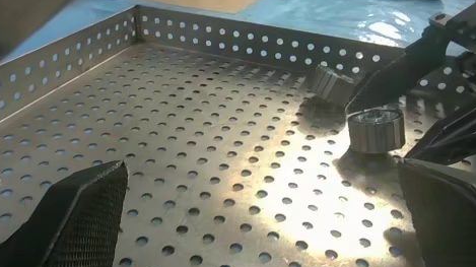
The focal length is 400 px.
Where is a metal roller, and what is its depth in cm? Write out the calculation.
Pixel: (376, 129)
Endpoints: (349, 132), (403, 128)
Apparent size = sqrt((403 - 349)^2 + (132 - 128)^2) = 54 px
Real size ≈ 3.3 cm
Depth = focal length * real size / apparent size = 400 * 3.3 / 54 = 24.4 cm
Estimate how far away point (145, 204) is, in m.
0.220
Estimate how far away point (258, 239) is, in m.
0.201
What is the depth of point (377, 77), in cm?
29.3
